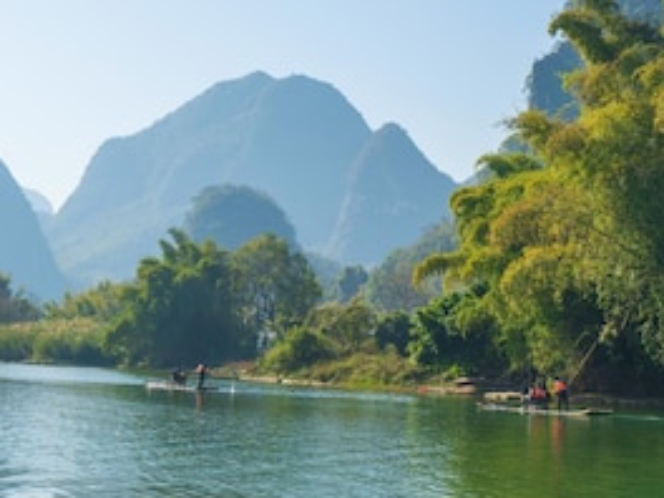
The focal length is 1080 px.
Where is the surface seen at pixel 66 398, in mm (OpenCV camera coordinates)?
(-11992, 6768, 48002)

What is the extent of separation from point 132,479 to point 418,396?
128 ft

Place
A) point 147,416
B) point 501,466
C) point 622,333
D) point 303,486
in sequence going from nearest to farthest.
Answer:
point 303,486 < point 501,466 < point 147,416 < point 622,333

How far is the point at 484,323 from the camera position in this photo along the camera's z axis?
60.1 metres

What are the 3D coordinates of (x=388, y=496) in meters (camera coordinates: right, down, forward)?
(1.00, 4.41, 19.18)

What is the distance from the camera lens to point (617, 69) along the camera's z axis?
153ft

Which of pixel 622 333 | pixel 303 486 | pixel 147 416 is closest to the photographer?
pixel 303 486

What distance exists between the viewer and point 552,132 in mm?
47659

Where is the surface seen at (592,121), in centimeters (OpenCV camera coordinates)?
(1031, -501, 4421)

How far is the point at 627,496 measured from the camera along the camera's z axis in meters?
19.8

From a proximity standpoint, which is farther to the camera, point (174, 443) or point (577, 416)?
point (577, 416)

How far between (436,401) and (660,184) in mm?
16323

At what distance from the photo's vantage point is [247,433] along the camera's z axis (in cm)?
3171

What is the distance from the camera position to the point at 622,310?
4572cm

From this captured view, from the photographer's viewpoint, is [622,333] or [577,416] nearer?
[577,416]

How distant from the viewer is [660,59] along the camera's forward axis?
42961mm

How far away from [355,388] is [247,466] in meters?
43.0

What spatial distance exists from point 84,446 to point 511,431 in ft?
47.8

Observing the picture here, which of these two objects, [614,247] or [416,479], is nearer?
[416,479]

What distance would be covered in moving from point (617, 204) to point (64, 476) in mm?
27965

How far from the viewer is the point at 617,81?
46.3 metres

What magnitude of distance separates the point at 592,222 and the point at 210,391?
930 inches

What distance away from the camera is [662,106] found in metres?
40.9
